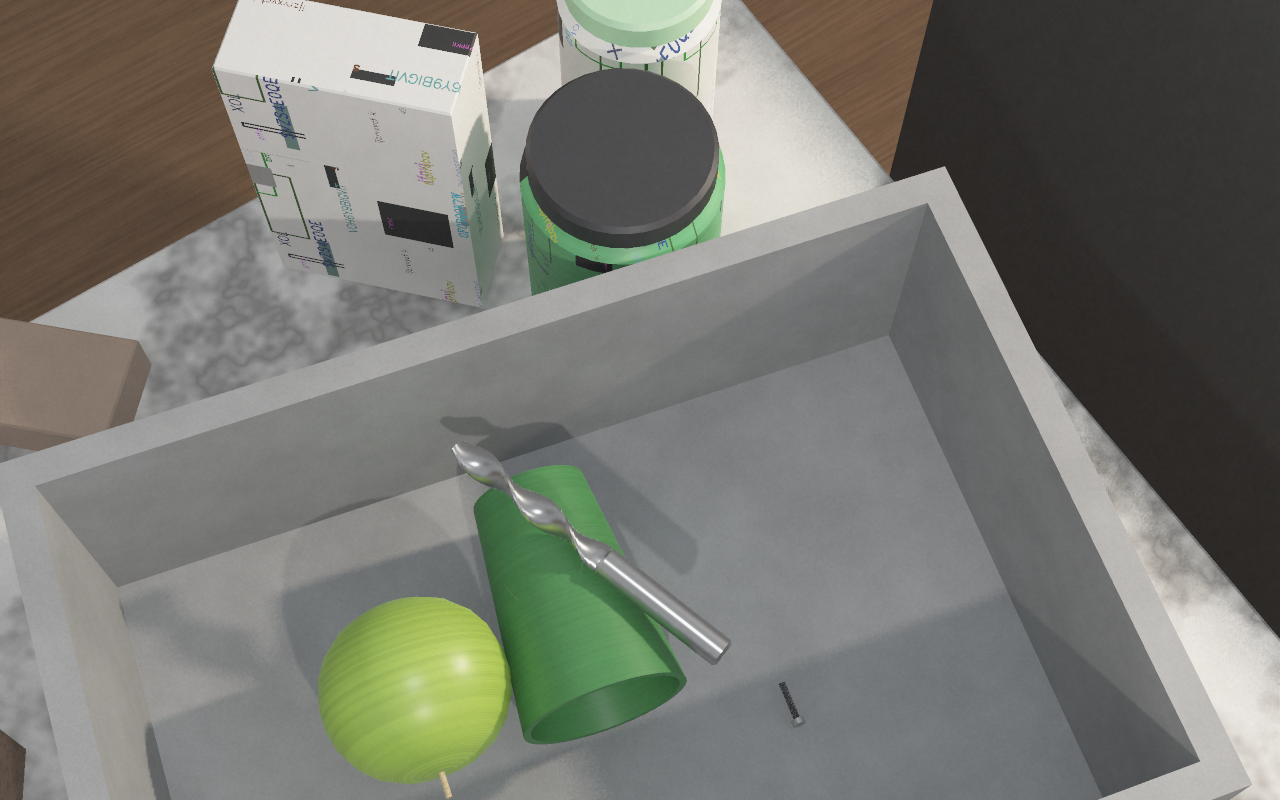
Q: How far is the jar at x=617, y=176 from where the picture was taken? Reply in plain English.
A: Looks like 69.5 centimetres.
Q: Along the viewing direction, how far away is the box at x=366, y=144? Reply in plain English.
A: About 71.4 centimetres.
Q: Estimate how far from the lens the bolt at x=791, y=706 is. Reply in plain English.
A: 74.3 centimetres from the camera.
